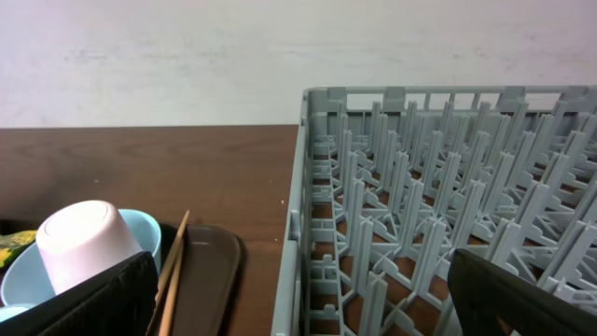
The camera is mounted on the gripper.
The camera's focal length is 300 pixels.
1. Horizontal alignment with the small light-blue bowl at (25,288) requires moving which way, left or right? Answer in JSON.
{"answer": "left"}
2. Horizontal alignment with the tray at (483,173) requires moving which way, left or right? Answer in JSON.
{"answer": "right"}
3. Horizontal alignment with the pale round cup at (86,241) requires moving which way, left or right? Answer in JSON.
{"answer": "left"}
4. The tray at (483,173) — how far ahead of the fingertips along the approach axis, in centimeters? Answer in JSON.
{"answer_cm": 28.7}
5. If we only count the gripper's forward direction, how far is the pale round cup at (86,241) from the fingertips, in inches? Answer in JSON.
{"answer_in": 4.3}
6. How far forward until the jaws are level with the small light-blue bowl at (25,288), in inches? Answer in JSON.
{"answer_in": 4.5}
